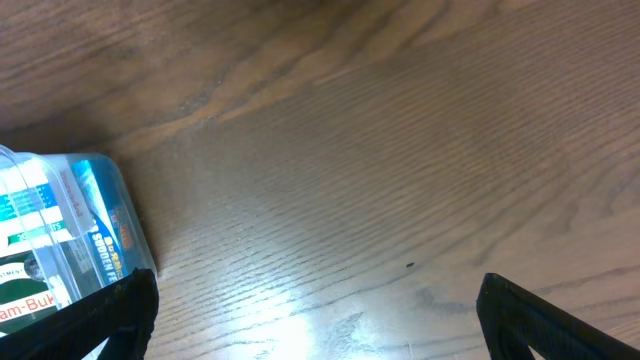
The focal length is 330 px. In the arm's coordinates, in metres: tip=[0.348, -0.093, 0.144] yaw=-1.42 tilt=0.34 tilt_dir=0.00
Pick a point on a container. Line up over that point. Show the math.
Container: at (72, 238)
Spot straight below the gripper: (307, 204)
Offset right in the picture ≈ -0.142 m
Offset up in the picture ≈ -0.011 m
Picture right, in the arm's axes = (cos(yaw), sin(yaw)) = (cos(-1.42), sin(-1.42)) = (0.150, -0.989)
Picture up, in the arm's axes = (-sin(yaw), cos(yaw)) = (0.989, 0.150)
Move = offset right · picture right + offset up · picture up = -0.142 · (0.150, -0.989) + (-0.011) · (0.989, 0.150) = (-0.032, 0.139) m
Goal = tip + move = (0.348, -0.093) + (-0.032, 0.139) = (0.316, 0.046) m
Length of the move = √((-0.032)² + 0.139²) = 0.143 m
Lined up to begin with (within 0.02 m)? 0.143 ≥ 0.02, so no
